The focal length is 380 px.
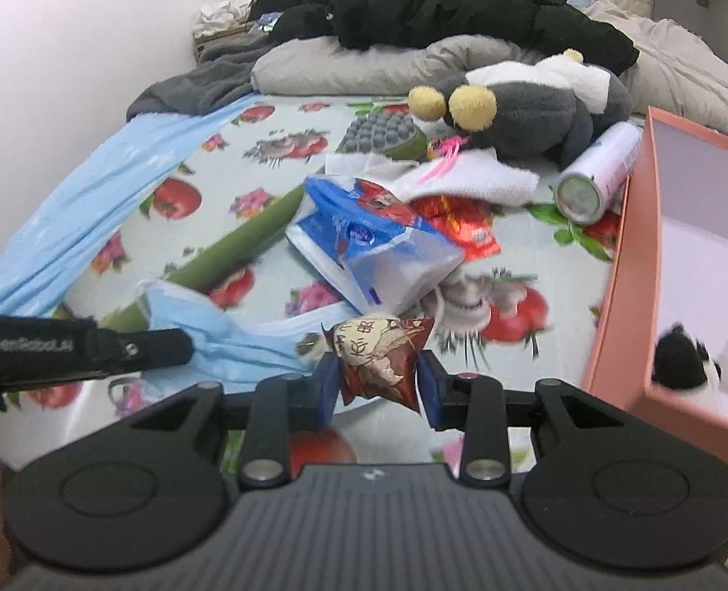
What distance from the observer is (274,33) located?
86.5 cm

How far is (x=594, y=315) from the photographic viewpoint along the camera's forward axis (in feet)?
0.890

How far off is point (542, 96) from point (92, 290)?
0.508 meters

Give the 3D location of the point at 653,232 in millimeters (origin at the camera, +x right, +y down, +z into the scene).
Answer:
(159, -32, 163)

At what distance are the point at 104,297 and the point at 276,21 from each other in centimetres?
96.5

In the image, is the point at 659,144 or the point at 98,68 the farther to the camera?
the point at 98,68

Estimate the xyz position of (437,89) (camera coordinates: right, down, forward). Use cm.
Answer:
(9.1, -25.7, 41.9)

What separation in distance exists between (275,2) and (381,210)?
6.071 ft

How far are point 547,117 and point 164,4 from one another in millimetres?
1825

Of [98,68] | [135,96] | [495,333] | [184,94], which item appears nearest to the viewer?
[495,333]

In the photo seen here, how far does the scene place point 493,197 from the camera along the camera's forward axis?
353mm

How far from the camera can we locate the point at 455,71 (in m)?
0.548

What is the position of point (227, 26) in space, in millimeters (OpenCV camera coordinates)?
(-690, -1316, 1446)

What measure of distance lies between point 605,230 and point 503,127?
153 mm

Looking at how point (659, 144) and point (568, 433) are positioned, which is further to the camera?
point (659, 144)

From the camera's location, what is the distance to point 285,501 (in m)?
0.055

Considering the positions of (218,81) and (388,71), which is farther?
(218,81)

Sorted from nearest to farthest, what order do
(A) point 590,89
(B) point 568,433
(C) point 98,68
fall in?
(B) point 568,433 < (A) point 590,89 < (C) point 98,68

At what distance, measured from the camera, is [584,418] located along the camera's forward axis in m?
0.079

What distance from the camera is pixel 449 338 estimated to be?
0.281 meters

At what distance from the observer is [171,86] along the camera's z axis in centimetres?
75.7

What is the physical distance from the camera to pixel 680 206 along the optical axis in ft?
1.015

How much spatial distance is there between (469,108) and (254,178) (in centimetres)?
28.1
